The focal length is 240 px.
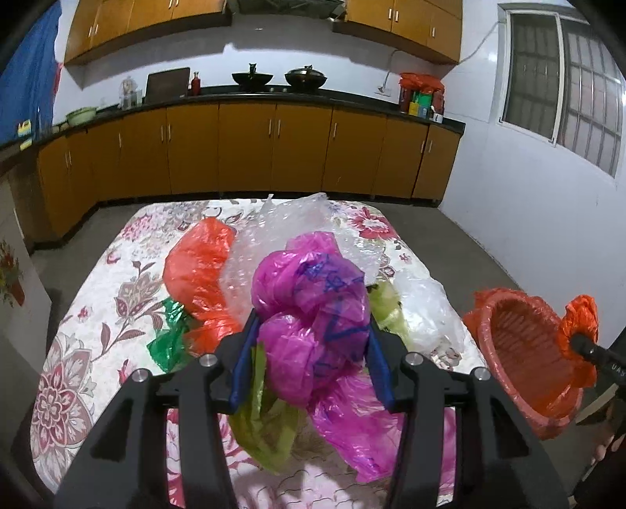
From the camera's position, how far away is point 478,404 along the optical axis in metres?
0.048

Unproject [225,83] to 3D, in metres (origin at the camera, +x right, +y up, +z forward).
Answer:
(-0.725, 1.445, 1.541)

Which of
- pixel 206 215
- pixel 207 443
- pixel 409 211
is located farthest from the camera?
pixel 409 211

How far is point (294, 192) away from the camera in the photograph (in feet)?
5.675

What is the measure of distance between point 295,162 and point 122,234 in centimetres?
139.5

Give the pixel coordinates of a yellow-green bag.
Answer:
(270, 423)

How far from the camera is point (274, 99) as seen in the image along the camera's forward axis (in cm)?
129.5

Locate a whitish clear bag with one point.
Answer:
(423,305)

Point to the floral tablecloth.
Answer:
[98, 313]

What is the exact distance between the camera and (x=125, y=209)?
142.1cm

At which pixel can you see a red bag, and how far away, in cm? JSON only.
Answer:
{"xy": [200, 270], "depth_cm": 19.6}

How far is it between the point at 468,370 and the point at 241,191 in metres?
1.684

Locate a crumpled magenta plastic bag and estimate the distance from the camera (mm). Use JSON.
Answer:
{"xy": [309, 290], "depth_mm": 90}

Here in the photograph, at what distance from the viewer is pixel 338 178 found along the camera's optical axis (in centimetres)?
171.1

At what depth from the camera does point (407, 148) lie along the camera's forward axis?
1633 millimetres

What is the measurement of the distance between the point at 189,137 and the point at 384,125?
1.360m

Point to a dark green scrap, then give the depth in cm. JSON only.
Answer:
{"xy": [168, 341], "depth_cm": 17.0}

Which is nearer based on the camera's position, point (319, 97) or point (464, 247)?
point (319, 97)

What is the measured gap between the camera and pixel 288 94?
4.269ft

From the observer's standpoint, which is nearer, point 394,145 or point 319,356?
point 319,356

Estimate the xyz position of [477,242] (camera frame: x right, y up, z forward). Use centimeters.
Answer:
(132.1, 10.3, 157.8)

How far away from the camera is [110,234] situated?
1.145m

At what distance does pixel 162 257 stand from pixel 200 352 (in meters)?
0.215
